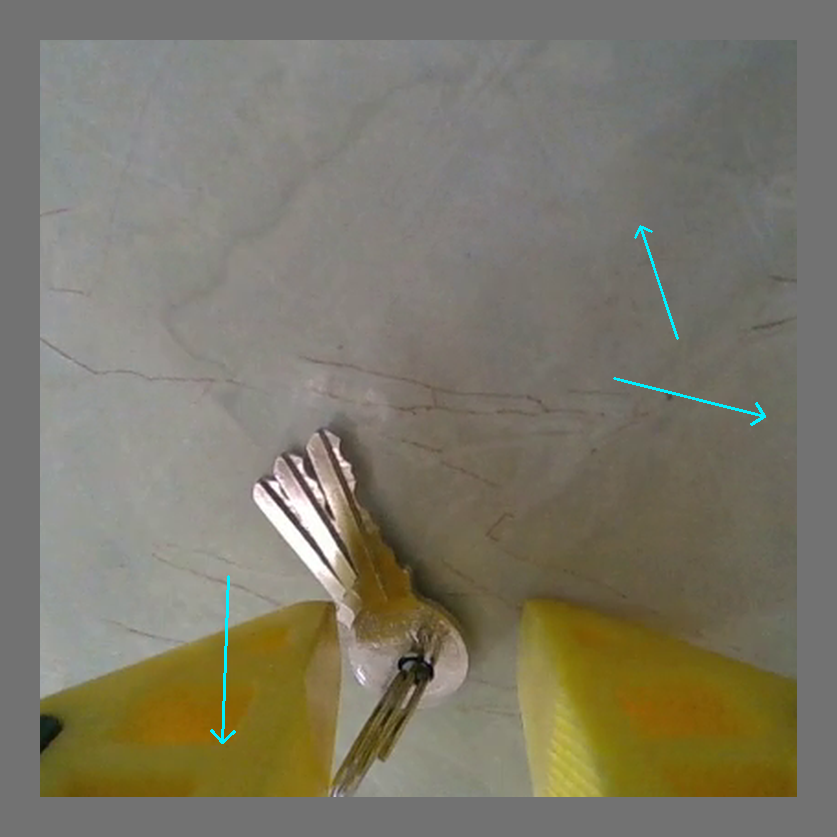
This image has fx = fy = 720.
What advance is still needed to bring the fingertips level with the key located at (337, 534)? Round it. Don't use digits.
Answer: one centimetre
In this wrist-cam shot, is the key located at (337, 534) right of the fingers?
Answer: no
